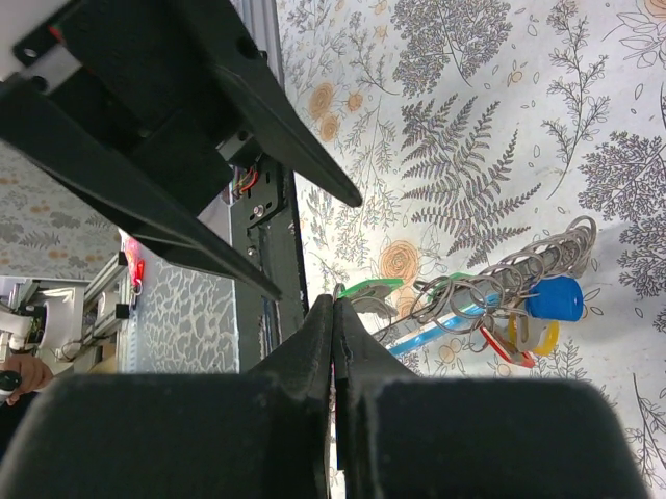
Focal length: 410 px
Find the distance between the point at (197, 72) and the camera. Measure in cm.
18.4 cm or so.
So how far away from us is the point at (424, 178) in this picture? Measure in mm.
Approximately 325 mm.
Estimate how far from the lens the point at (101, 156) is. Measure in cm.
The point at (101, 156) sits about 15.1 cm away.
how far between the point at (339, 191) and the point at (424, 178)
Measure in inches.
The distance is about 6.3 in.
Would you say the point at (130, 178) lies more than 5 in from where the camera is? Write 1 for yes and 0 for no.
1
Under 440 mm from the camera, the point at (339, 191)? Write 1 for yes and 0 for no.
1
